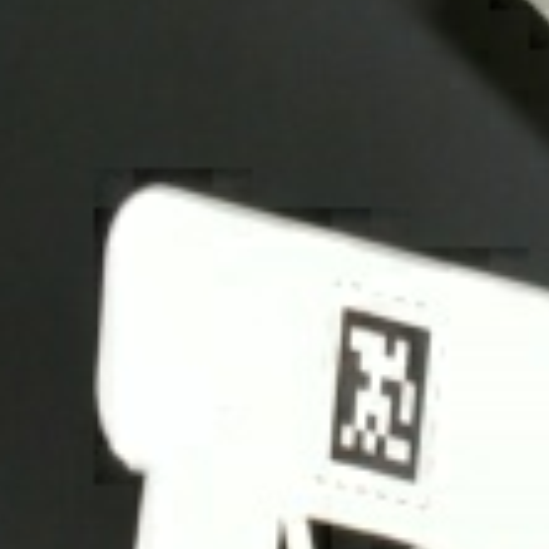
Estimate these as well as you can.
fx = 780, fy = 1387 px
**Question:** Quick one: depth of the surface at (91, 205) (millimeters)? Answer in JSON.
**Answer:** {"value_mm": 262}

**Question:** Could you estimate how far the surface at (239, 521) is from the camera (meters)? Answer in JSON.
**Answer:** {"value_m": 0.172}

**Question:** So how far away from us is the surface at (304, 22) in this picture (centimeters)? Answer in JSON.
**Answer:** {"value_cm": 25.5}

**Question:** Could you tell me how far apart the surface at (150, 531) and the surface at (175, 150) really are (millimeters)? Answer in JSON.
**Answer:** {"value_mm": 105}

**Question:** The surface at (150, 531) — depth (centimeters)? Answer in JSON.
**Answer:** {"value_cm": 17.0}

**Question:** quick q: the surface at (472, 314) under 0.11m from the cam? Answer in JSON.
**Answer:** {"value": false}

